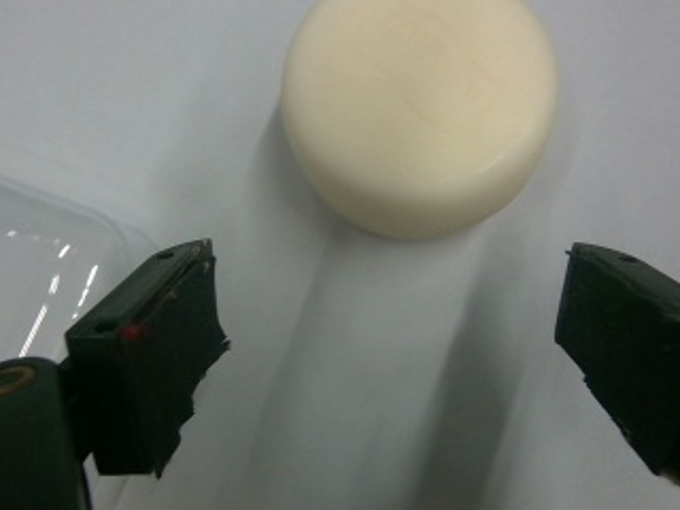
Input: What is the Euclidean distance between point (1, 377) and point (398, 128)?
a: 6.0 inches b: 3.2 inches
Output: b
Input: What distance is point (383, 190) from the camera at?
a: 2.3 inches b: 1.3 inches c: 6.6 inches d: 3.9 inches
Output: d
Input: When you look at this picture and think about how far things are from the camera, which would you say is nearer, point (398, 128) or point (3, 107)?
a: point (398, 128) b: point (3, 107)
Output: a
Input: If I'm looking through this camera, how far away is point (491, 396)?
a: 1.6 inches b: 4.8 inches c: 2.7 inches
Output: b
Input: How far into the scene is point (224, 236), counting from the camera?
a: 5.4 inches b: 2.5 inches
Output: a
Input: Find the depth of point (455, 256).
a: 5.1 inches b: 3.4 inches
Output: a
